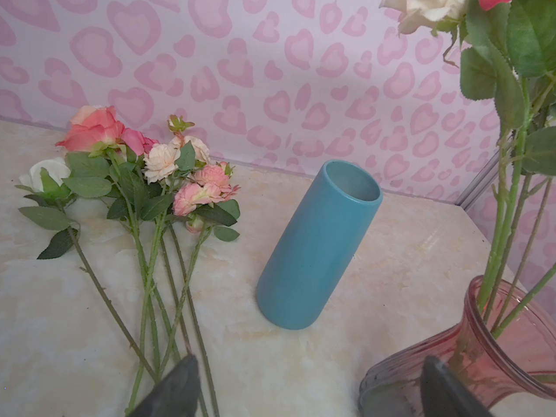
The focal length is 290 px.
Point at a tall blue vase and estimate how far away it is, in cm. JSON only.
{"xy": [325, 231], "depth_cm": 30.1}
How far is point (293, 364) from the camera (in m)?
0.371
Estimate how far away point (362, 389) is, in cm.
36.0
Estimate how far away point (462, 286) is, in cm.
61.3
